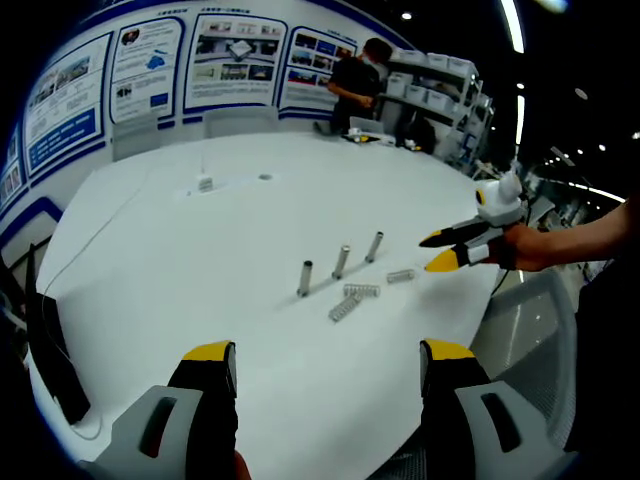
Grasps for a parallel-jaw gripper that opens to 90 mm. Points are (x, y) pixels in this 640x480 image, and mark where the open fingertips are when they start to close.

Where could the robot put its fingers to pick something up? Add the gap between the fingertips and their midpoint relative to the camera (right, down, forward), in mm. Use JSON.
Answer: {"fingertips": [[293, 281], [315, 280]], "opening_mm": 28, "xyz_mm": [-25, 46, 263]}

